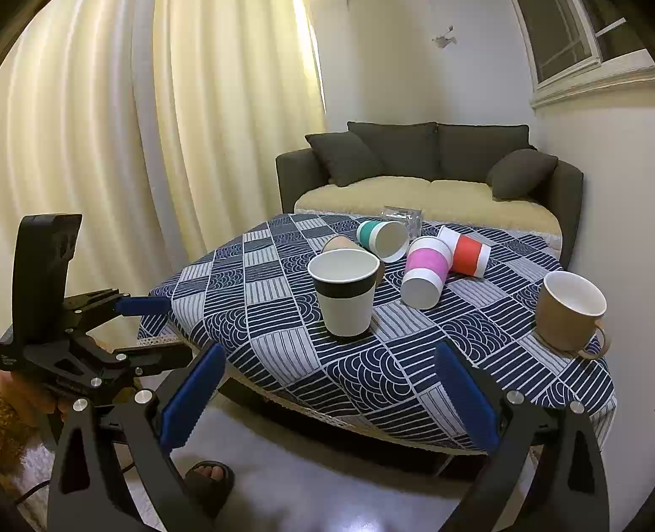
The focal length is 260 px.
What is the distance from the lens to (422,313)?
1.066 ft

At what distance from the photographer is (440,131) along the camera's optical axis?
120.4 centimetres

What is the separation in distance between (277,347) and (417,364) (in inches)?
6.50

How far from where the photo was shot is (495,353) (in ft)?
0.77

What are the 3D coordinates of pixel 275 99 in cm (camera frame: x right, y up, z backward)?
(-30.5, 98.4, -128.9)

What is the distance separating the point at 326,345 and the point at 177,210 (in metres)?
0.91

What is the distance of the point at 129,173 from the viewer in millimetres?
672

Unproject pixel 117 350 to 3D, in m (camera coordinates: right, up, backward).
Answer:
(-0.129, -0.050, -0.113)

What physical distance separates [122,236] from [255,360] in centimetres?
78.6

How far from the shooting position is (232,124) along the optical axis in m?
1.07

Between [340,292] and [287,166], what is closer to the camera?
[340,292]

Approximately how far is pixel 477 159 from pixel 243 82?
50.42 inches

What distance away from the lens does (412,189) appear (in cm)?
107.3

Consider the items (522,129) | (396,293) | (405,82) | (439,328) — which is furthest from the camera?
(405,82)

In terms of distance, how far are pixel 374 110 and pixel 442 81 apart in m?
0.49

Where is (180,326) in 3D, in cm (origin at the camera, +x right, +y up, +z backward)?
(-27.0, -11.0, -41.2)

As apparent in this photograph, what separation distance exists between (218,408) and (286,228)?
0.57 meters

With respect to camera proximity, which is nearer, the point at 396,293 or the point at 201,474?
the point at 396,293

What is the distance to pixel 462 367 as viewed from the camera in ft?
0.28

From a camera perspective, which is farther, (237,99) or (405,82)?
(405,82)

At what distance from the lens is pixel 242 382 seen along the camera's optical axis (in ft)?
1.24

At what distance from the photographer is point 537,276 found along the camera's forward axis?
0.35 m

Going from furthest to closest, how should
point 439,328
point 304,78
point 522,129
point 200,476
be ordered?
point 304,78, point 522,129, point 200,476, point 439,328
